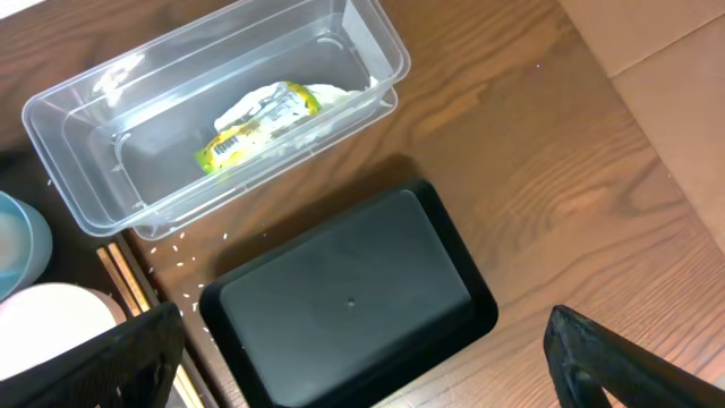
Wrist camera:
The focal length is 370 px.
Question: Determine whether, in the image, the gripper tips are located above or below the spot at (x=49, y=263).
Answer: Below.

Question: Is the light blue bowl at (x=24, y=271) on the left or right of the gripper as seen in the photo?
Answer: Left.

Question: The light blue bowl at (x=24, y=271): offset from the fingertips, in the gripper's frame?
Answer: 0.313 m left, then 0.128 m down, then 0.207 m forward.

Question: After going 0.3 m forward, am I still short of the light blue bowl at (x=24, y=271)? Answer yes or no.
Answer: No.

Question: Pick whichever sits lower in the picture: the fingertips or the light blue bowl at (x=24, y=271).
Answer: The fingertips.

